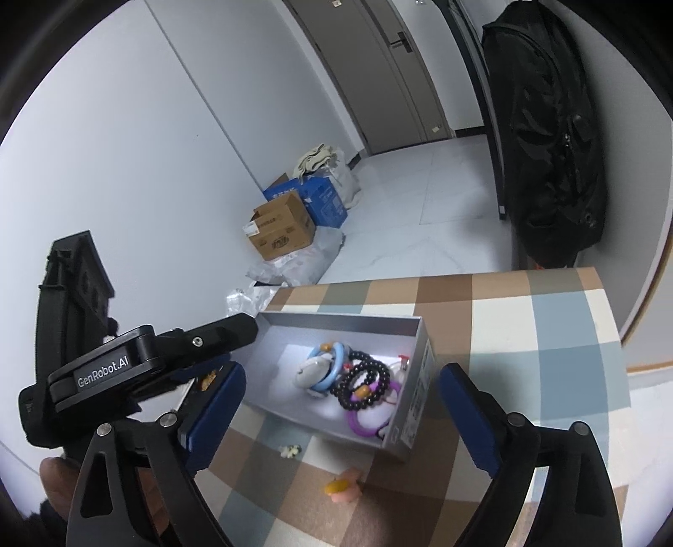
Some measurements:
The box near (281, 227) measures 28.6 cm across.
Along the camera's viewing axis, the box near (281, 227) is 107.3 cm out.
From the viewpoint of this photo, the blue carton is 126.0 cm away.
